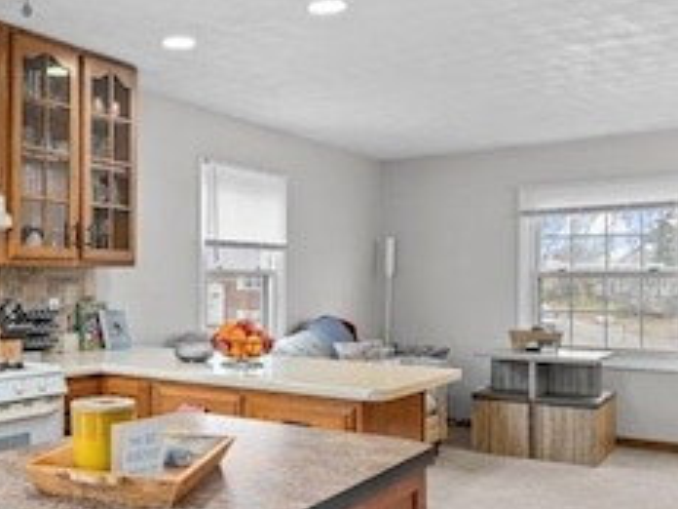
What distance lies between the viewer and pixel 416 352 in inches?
287

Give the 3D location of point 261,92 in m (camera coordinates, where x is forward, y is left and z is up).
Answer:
(5.00, 0.49, 0.97)

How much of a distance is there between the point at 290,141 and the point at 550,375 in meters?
2.55

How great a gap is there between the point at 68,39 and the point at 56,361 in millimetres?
1522

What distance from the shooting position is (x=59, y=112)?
3.79 m

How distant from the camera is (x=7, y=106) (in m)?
3.42

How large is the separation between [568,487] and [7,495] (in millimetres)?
4721

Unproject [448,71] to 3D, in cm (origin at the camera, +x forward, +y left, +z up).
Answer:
(471, -52, 96)

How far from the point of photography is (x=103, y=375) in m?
3.55

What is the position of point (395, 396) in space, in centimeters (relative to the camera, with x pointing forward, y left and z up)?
(316, -17, -52)

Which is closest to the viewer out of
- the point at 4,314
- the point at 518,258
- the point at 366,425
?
the point at 366,425

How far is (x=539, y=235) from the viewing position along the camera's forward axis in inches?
289

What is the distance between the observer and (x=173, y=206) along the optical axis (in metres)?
5.09

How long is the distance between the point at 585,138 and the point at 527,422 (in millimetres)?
2245

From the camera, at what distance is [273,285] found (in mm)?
6176

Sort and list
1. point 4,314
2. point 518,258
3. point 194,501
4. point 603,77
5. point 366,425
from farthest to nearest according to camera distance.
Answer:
point 518,258 > point 603,77 > point 4,314 > point 366,425 > point 194,501

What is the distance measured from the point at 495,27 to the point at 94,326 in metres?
2.39

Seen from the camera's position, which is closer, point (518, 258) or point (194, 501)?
point (194, 501)

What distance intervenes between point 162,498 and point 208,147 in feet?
14.3

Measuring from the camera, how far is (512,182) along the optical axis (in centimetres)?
737

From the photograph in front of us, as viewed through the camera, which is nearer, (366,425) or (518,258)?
(366,425)

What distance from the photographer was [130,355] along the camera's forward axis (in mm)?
4054
